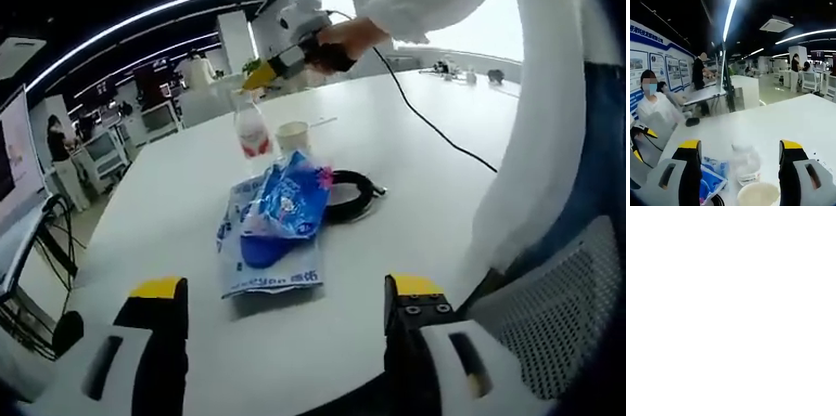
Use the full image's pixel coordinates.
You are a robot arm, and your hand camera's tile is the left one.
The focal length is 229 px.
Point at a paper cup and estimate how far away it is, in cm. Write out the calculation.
Position in the image: (292, 135)
Opposite edges: (277, 140), (309, 137)
Size in pixels = √((309 − 277)² + (140 − 137)²) = 32 px
True size ≈ 5.5 cm
Depth = focal length × true size / size in pixels = 229 × 5.5 / 32 = 39.4 cm
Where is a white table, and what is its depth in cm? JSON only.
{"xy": [170, 203], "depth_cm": 44.2}
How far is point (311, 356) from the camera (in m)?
0.15
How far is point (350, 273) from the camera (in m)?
0.22
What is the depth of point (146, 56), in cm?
444.8
